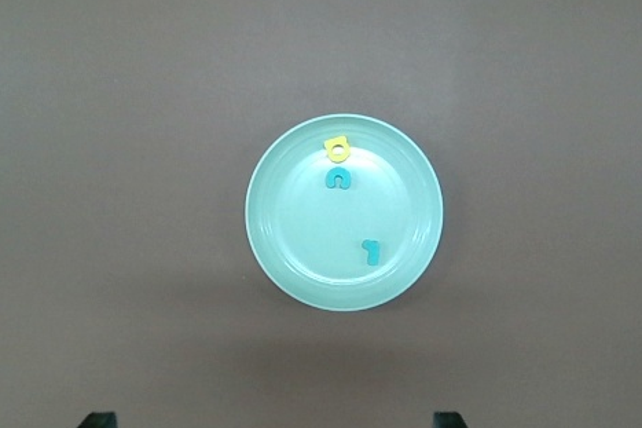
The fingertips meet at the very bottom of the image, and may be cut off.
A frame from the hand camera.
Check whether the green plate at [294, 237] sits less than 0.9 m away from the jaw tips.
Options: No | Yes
Yes
